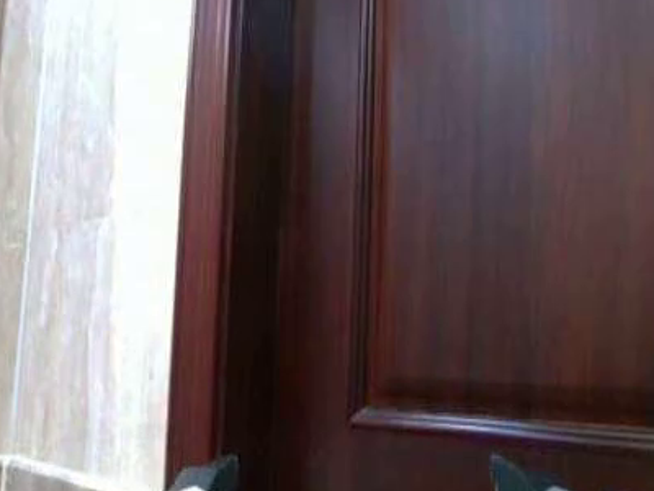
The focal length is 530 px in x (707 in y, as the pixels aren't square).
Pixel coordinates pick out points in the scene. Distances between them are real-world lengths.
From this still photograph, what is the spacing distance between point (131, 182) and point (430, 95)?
422mm

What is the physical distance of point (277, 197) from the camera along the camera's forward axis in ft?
2.31

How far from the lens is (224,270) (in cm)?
62.6

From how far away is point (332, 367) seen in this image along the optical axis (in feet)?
2.08

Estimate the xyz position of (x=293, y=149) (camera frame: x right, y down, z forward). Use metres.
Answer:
(-0.044, -0.095, 0.720)

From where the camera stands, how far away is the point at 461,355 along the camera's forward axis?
558mm

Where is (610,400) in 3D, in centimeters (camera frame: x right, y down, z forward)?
(26.7, 10.9, 48.1)

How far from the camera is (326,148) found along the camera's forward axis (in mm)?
693

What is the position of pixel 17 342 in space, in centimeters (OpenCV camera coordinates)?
(-49.6, 11.7, 84.2)

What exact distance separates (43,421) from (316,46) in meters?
0.56

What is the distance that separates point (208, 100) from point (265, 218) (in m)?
0.13

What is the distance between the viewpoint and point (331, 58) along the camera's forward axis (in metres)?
0.71

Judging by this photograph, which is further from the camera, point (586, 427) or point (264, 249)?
point (264, 249)

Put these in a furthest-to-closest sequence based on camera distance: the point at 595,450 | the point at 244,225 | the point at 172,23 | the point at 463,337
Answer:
1. the point at 172,23
2. the point at 244,225
3. the point at 463,337
4. the point at 595,450

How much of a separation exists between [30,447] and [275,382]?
40.0 centimetres

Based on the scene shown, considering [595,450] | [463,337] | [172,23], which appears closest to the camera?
[595,450]

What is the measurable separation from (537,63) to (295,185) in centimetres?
31.3

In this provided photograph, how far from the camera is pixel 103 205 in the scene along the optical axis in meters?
0.78

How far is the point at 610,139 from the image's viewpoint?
519 mm

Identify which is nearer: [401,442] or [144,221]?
[401,442]

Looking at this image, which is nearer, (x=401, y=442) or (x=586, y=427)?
(x=586, y=427)

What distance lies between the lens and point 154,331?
676mm

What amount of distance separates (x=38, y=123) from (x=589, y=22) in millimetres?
841
